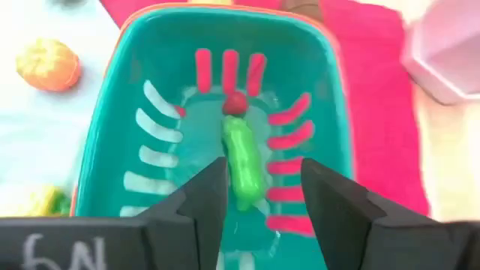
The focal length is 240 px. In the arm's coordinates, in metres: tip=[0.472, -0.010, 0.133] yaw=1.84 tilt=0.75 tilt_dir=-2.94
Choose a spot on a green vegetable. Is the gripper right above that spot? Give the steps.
Green vegetable: pixel (244, 163)
Spot straight below the gripper: (241, 205)
Gap right in the picture ≈ 0.001 m
Gap up in the picture ≈ 0.035 m
Picture right, in the arm's axes = (cos(yaw), sin(yaw)) = (cos(1.84), sin(1.84)) = (-0.266, 0.964)
Picture up, in the arm's axes = (-sin(yaw), cos(yaw)) = (-0.964, -0.266)
Move = gap right × picture right + gap up × picture up = 0.001 × (-0.266, 0.964) + 0.035 × (-0.964, -0.266) = (-0.034, -0.008) m
New position = tip + move = (0.472, -0.010) + (-0.034, -0.008) = (0.438, -0.018) m
Distance to move = √((-0.034)² + (-0.008)²) = 0.035 m
Lined up (within 0.02 m)? 0.035 ≥ 0.02, so no
